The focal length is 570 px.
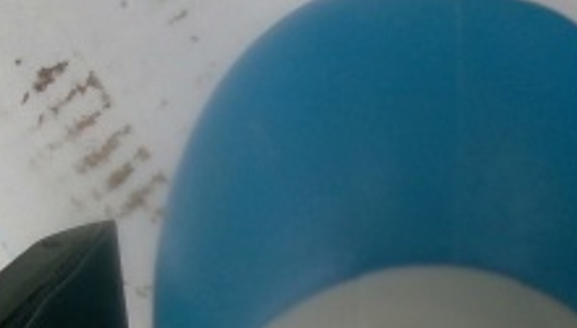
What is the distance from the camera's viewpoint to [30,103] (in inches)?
8.74

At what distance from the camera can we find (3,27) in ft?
0.708

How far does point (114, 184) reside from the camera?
0.227 m

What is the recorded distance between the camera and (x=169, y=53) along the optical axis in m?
0.212

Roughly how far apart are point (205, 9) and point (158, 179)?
2.63 inches

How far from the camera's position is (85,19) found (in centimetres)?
21.2

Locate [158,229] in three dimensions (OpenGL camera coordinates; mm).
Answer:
(-52, -26, -227)

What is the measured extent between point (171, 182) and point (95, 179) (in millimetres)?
33

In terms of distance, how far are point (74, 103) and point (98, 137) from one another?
0.015 metres

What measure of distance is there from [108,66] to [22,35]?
34mm

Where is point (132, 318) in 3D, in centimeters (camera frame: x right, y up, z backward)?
(-6.6, -6.6, -24.0)

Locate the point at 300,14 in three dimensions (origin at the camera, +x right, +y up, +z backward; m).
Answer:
(0.004, 0.050, -0.195)

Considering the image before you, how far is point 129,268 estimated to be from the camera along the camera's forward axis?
0.235 meters

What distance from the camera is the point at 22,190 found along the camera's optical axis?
0.759 feet

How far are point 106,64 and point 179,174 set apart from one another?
0.165ft

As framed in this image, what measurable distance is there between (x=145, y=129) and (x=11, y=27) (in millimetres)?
60

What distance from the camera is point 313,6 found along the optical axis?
7.72 inches

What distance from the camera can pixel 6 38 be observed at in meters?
0.217
